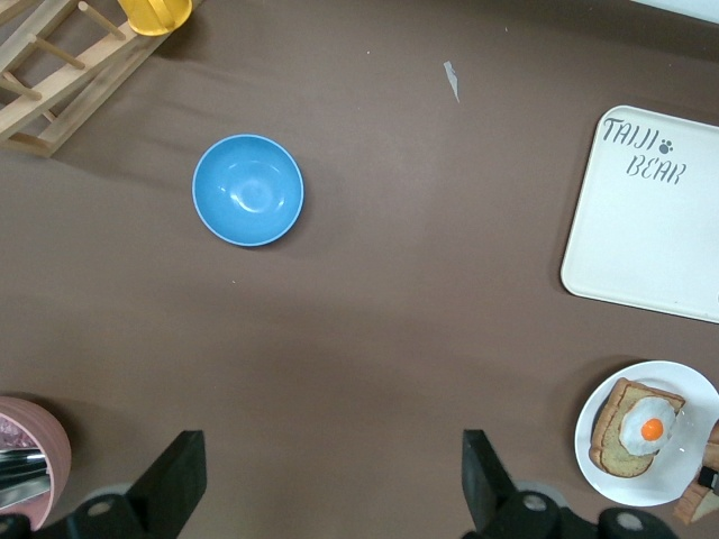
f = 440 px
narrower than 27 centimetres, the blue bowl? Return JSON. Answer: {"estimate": true}
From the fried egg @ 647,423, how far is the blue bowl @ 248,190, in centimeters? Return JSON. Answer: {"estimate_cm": 63.3}
